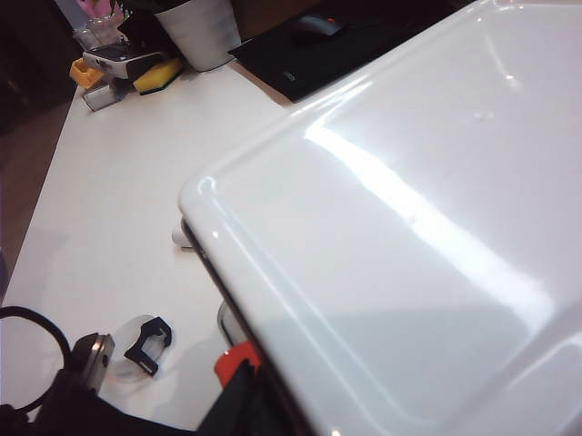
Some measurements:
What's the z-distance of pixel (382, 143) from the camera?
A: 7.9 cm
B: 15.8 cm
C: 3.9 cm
B

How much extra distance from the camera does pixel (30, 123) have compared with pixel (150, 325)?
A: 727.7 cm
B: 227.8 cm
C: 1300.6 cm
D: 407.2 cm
D

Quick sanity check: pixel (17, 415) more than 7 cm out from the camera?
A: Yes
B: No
A

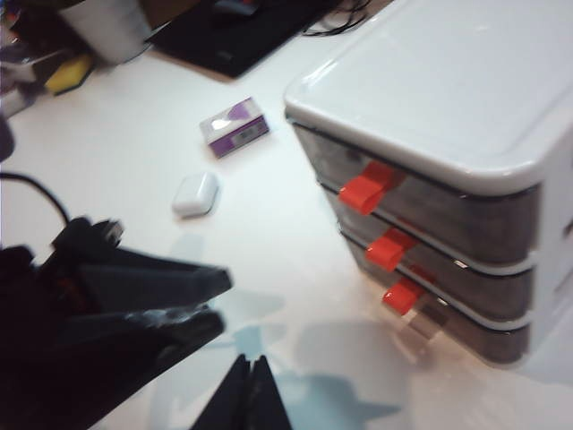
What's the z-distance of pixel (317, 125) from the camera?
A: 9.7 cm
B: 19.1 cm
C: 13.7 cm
B

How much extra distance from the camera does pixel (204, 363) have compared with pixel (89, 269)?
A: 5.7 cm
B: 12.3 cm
B

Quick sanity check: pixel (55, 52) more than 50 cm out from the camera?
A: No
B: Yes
B

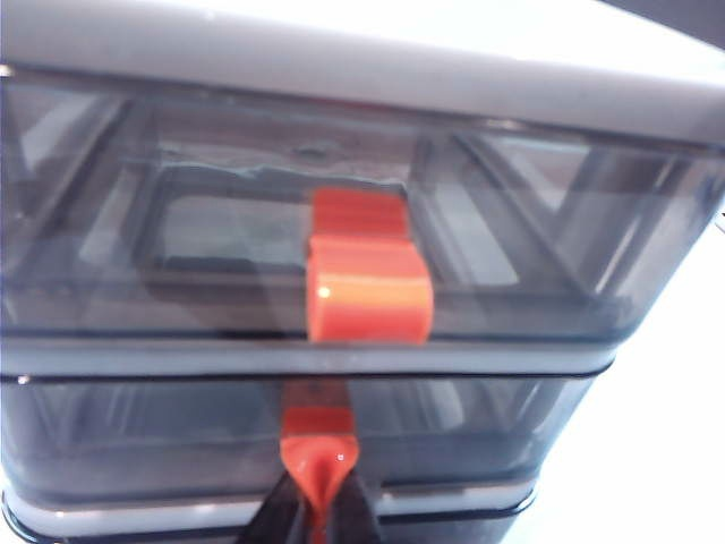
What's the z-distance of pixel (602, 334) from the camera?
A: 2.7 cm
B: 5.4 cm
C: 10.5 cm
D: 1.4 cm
C

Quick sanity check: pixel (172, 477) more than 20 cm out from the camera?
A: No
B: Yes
A

